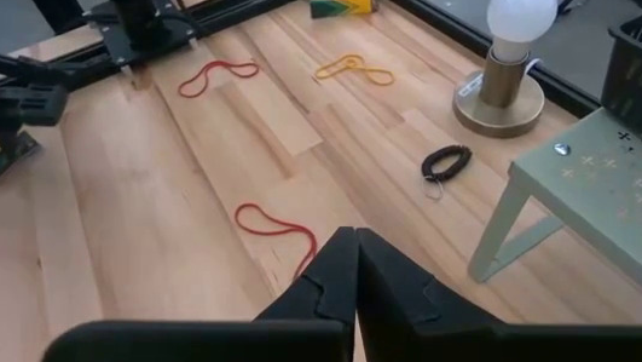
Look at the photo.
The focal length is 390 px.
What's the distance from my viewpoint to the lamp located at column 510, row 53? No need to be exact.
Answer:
378 millimeters
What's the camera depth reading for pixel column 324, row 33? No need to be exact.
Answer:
595 millimeters
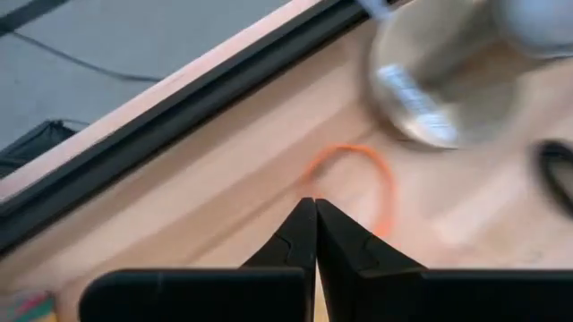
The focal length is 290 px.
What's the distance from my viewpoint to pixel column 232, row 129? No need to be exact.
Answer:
180 millimeters
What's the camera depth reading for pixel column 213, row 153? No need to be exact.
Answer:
177 millimeters
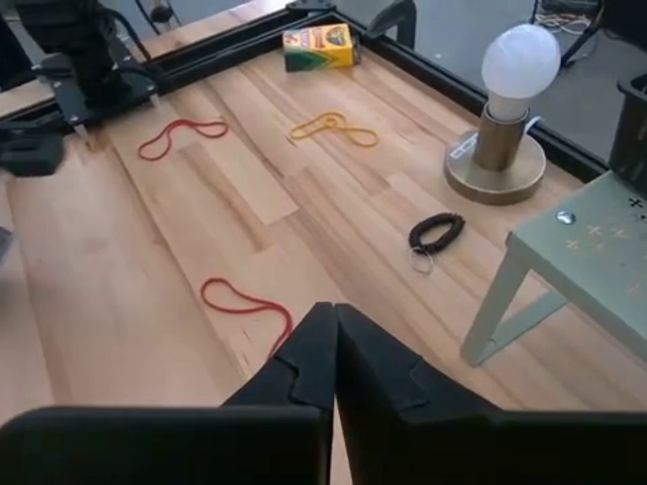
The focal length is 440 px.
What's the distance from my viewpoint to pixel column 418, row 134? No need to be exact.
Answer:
521 millimeters
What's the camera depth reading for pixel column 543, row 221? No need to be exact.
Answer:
233 millimeters
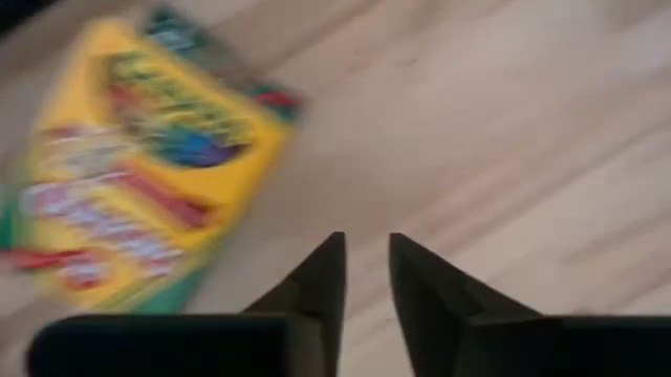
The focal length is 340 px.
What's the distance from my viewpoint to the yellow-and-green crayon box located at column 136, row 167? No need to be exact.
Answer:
145 millimeters
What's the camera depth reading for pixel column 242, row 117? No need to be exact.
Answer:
145 millimeters
